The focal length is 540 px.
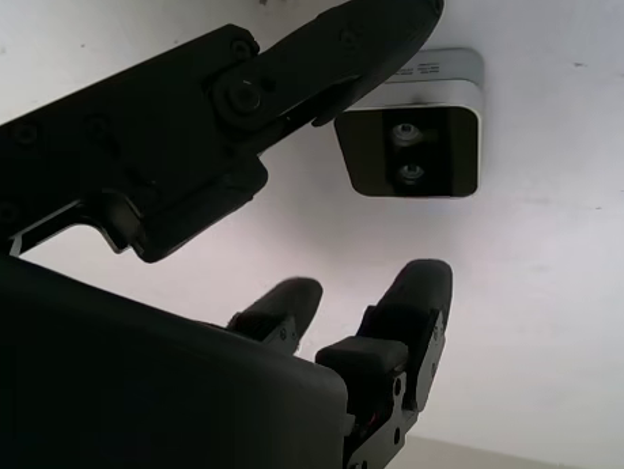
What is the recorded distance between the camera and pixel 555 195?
184 millimetres

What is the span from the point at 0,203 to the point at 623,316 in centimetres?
24.7

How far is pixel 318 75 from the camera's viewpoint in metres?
0.096

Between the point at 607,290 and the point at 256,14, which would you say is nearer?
the point at 256,14

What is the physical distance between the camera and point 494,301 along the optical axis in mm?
252

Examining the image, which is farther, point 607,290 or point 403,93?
point 607,290

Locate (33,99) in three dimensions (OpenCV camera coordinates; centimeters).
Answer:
(-11.0, -5.3, 20.9)

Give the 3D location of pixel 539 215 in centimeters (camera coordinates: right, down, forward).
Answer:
(8.3, -0.7, 19.4)

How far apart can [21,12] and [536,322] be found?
0.820 ft

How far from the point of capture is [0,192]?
0.070 meters

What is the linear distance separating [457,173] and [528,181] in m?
0.038

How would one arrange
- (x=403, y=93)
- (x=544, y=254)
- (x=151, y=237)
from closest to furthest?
(x=151, y=237)
(x=403, y=93)
(x=544, y=254)

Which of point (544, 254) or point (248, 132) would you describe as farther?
point (544, 254)

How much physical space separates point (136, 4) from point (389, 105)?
8.3 cm

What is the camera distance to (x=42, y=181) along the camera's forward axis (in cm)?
7.3

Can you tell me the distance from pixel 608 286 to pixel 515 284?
1.43 inches

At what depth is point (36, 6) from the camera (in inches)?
6.73

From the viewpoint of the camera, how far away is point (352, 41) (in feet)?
0.331

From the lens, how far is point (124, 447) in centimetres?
6.0

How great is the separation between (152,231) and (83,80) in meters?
0.138

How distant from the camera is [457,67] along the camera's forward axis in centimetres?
14.4

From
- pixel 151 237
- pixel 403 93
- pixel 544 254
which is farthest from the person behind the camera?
pixel 544 254

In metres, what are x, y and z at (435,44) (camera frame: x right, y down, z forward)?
(0.034, -0.052, 0.147)
